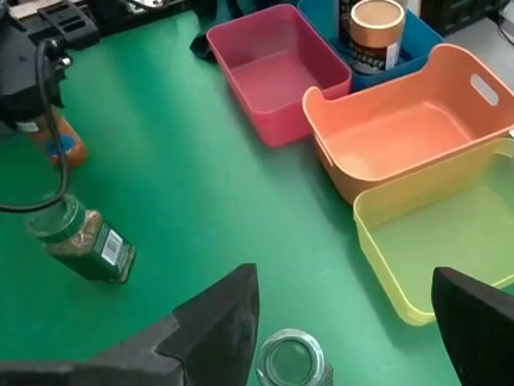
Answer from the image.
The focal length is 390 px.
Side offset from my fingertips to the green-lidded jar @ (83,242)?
Maybe 0.21 meters left.

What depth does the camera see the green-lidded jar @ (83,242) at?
The green-lidded jar @ (83,242) sits about 0.33 meters away.

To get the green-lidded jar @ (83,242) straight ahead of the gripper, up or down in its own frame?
In the gripper's own frame, pointing straight at the green-lidded jar @ (83,242) requires the gripper to move down.

